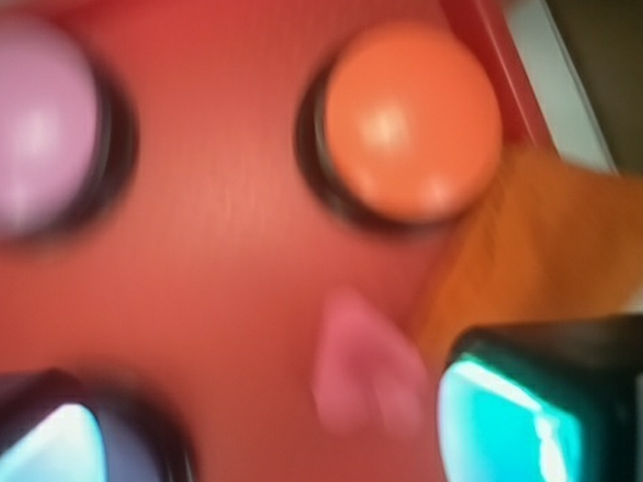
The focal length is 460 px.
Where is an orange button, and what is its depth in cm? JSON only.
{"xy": [413, 128], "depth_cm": 17.9}
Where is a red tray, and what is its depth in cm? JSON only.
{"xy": [195, 289], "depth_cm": 20.4}
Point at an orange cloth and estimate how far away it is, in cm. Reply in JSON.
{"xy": [562, 240], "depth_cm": 19.5}
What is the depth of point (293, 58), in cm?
21.4
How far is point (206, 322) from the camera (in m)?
0.204
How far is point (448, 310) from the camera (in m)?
0.203
